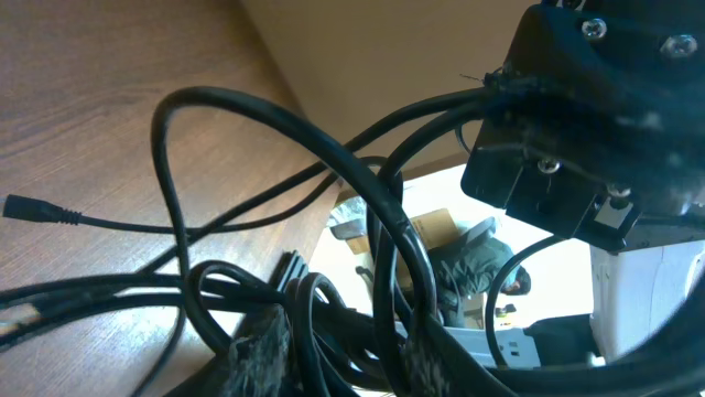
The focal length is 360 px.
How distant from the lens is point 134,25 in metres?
0.482

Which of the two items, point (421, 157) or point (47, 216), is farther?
point (421, 157)

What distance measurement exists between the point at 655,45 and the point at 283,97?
2.475 ft

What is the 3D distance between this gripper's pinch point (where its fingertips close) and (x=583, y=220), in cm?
10.8

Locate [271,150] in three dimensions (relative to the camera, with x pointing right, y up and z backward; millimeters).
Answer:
(-157, 94, -689)

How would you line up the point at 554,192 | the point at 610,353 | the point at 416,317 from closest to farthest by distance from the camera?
the point at 416,317 → the point at 554,192 → the point at 610,353

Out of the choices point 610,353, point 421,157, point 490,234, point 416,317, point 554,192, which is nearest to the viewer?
point 416,317

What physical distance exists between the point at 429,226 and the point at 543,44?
9.733 feet

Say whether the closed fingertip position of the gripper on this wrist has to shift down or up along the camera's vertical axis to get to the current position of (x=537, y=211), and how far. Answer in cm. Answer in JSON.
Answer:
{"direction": "up", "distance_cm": 2.9}

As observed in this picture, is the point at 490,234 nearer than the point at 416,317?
No

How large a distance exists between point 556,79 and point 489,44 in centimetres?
72.9

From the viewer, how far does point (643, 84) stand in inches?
3.61

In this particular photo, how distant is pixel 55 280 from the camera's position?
1.037ft

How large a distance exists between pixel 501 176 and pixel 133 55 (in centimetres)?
50.7

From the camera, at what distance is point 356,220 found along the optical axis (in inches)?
103.50

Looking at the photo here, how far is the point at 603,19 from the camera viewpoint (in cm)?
10.8

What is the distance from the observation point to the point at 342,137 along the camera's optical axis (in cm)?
88.8

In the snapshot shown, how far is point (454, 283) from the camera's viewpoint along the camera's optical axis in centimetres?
255.6

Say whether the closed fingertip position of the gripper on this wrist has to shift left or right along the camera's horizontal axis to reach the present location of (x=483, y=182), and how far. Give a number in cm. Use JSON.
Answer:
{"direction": "right", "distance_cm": 5.3}

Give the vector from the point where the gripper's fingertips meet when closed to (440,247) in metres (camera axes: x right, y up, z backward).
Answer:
(0.675, -0.341, -2.683)

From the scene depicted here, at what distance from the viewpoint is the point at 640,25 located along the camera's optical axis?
0.346ft

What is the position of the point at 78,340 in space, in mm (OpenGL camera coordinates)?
(-246, -126, -317)

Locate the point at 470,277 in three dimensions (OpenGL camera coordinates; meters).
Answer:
(0.843, -0.559, -2.557)

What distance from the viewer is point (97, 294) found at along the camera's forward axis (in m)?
0.342

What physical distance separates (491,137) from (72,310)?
1.251 ft
